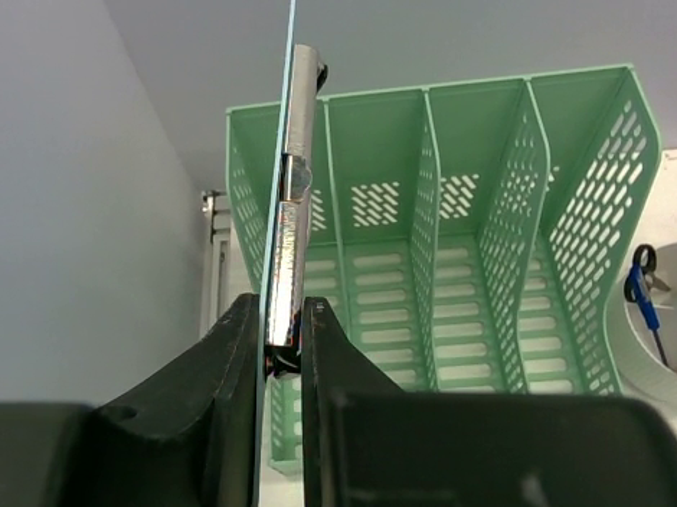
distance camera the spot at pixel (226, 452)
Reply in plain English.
Roughly 82 millimetres from the viewpoint.
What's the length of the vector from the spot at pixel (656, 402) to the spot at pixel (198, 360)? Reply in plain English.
roughly 620 millimetres
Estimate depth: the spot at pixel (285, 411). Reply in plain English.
Depth: 559 millimetres.
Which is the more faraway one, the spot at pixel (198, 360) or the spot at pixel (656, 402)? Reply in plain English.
It would be the spot at pixel (656, 402).
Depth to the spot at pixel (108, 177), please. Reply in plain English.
I'd say 478 millimetres.
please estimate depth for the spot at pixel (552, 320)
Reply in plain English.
It's 634 millimetres away.
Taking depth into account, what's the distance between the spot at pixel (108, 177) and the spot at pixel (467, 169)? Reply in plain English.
My estimate is 334 millimetres.
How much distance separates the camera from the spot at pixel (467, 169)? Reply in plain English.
I'd estimate 554 millimetres.
